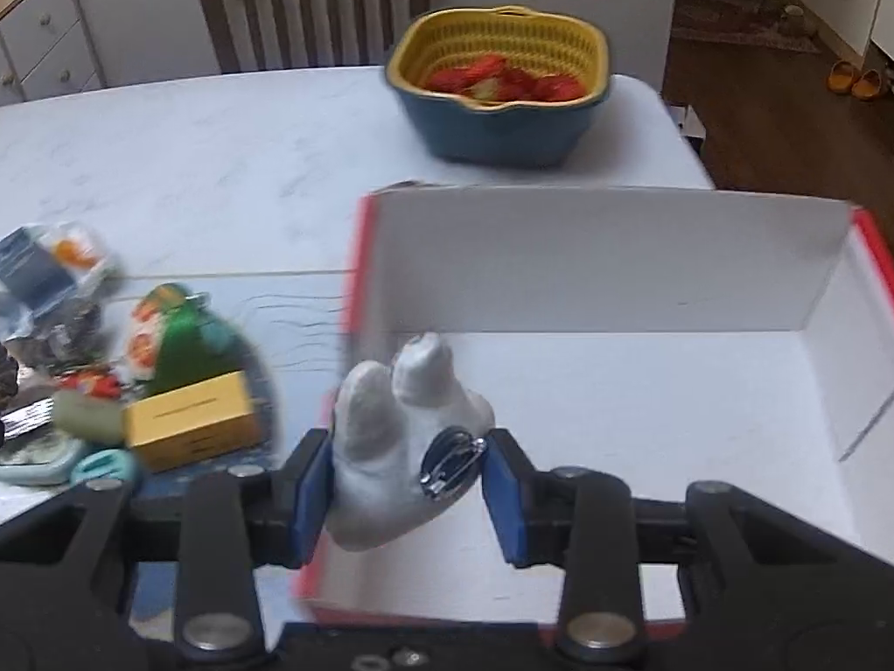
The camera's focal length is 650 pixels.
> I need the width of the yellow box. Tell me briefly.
roughly 4.2 cm
